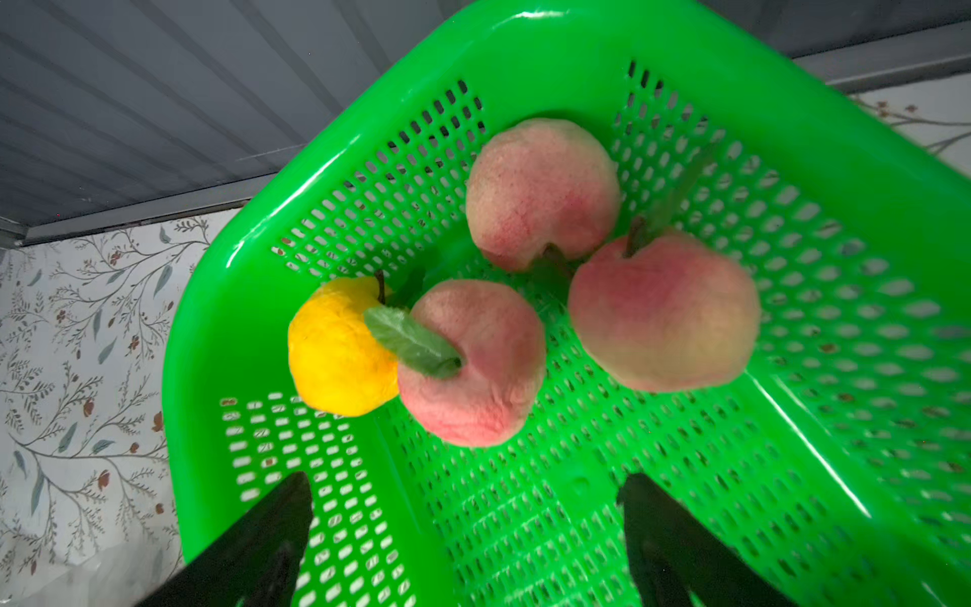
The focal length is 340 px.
Q: What is the distance between the camera and the green basket at (x=221, y=294)? [centimeters] Digits only.
A: 16
Q: left/right distance from the fingertips to the green basket at (x=221, y=294)
[centimeters]
A: 12 to the left
